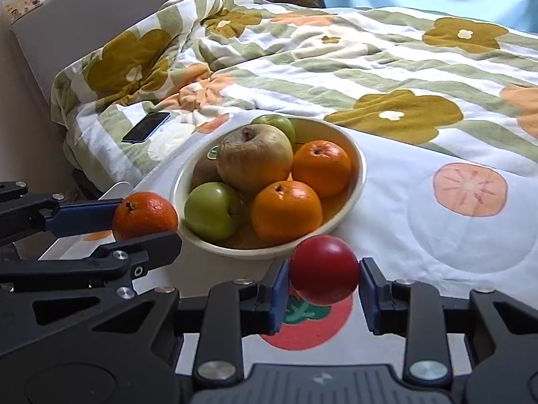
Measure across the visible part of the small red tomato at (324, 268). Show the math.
Real span ~ 3.0 cm
Edge pixels: (324, 235), (324, 305)
Span in the image = 305 - 235 = 70 px
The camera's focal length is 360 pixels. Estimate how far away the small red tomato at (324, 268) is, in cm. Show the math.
Depth = focal length * real span / span in the image = 360 * 3.0 / 70 = 15.4 cm
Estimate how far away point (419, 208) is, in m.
0.344
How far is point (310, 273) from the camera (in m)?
0.143
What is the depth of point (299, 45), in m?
1.115
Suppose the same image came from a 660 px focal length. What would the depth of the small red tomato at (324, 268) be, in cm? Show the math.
Depth = focal length * real span / span in the image = 660 * 3.0 / 70 = 28.3 cm
